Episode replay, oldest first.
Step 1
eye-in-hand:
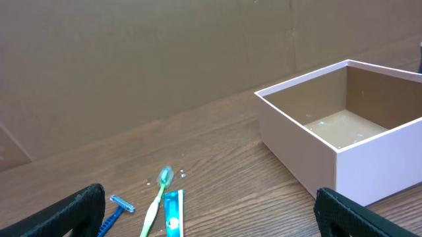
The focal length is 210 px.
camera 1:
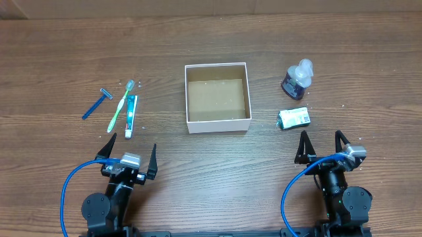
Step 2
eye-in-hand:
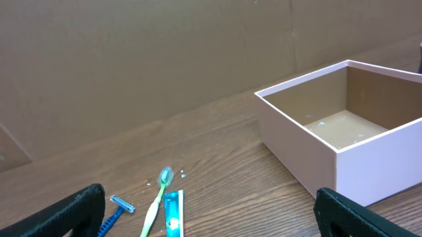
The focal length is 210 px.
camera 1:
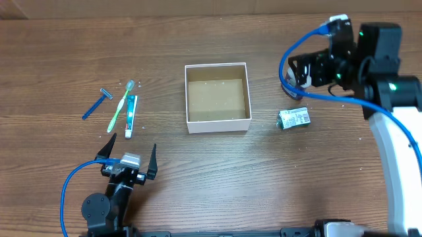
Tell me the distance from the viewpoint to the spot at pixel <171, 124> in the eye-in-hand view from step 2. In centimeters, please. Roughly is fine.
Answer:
about 56 centimeters
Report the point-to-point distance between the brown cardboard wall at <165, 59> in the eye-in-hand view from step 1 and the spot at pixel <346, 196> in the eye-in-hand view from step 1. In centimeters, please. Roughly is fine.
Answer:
about 47 centimeters
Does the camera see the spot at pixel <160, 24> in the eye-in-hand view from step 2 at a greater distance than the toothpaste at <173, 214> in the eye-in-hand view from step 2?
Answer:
yep
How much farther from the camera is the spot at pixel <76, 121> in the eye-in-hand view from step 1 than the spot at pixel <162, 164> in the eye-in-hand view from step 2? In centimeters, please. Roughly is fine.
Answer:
14 centimeters
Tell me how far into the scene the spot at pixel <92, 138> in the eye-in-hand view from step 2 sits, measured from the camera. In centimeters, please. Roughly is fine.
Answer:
about 59 centimeters
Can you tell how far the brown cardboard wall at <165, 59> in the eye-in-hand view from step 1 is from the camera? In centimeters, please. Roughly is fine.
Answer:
about 54 centimeters
